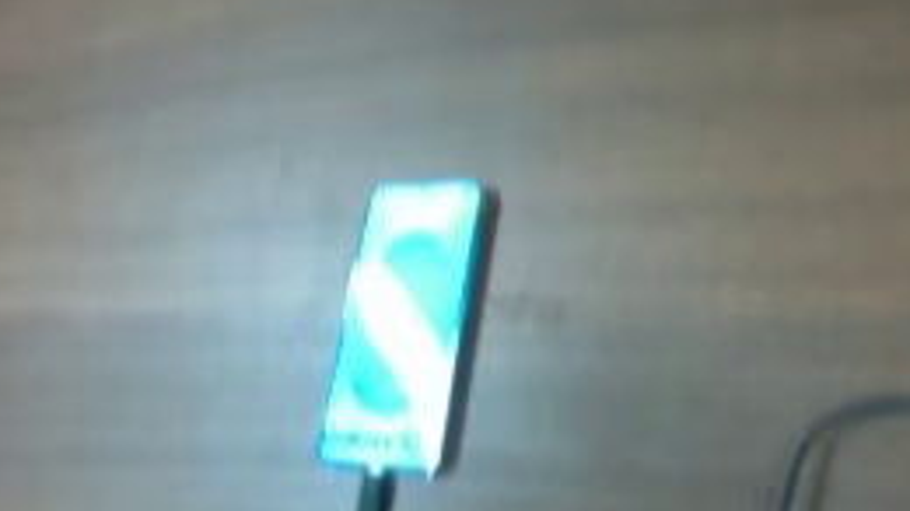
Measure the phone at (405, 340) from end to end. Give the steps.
Actual size ≈ 14.6 cm
Edges: (384, 470), (431, 183)
Size in pixels = √((431 - 384)² + (470 - 183)²) = 291 px
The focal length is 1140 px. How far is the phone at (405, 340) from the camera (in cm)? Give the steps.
Depth = focal length × actual size / size in pixels = 1140 × 14.6 / 291 = 57.2 cm
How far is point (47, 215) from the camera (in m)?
0.699
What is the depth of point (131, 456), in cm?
60.1
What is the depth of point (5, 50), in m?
0.782
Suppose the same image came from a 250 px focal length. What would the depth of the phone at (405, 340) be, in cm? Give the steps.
Depth = focal length × actual size / size in pixels = 250 × 14.6 / 291 = 12.5 cm
